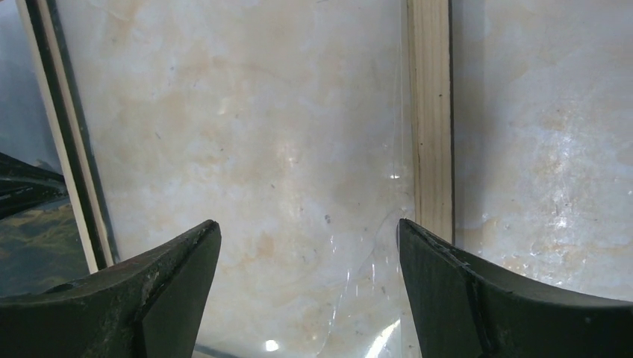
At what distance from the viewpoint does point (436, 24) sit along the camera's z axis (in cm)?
15.5

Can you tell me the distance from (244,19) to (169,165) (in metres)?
0.130

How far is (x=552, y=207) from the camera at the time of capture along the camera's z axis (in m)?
0.154

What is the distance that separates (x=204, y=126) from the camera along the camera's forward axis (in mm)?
236

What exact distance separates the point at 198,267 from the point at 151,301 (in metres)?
0.034

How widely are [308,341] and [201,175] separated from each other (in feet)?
0.494

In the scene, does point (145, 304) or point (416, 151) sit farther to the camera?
point (416, 151)

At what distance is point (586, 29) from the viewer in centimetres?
13.4

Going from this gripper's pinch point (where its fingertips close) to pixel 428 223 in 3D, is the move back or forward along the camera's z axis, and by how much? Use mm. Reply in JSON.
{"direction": "forward", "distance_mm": 28}

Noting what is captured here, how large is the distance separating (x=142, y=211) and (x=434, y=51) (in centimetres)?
26.8

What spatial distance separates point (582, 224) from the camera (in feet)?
0.492

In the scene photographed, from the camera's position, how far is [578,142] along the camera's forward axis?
0.472ft

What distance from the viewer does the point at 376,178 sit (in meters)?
0.189

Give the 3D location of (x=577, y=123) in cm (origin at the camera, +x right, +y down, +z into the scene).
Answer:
(11.6, -2.6, 14.2)

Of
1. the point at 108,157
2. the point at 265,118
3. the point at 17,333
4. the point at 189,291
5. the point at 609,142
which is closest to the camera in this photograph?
the point at 17,333

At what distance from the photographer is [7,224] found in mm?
414

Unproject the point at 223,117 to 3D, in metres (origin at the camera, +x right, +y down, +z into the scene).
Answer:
(-0.066, -0.045, 0.227)

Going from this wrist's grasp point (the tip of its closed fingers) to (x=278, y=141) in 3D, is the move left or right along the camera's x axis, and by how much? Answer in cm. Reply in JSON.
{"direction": "left", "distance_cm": 2.1}

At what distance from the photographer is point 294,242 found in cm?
22.5

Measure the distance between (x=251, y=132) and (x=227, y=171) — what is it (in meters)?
0.038

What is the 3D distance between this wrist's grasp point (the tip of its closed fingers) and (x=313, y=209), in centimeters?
6.3

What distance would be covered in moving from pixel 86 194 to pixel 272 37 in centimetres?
25.3

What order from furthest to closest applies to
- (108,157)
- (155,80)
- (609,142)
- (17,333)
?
(108,157) → (155,80) → (609,142) → (17,333)

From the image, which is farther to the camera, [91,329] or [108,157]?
[108,157]

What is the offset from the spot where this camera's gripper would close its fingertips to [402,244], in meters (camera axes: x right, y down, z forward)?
(0.041, 0.007, -0.008)

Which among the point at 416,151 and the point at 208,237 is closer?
the point at 208,237

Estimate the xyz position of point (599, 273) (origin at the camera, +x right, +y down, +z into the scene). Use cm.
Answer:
(13.5, 4.4, 15.2)
